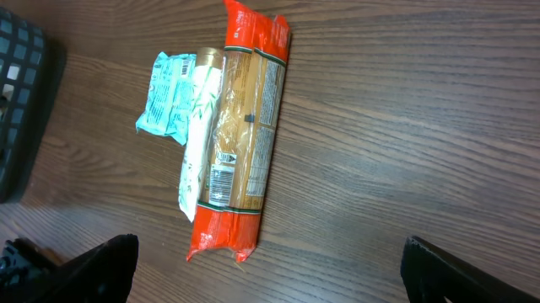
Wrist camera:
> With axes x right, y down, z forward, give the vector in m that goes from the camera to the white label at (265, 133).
(-0.003, -0.020, 0.323)
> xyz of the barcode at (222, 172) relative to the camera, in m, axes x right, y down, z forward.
(-0.050, 0.025, 0.303)
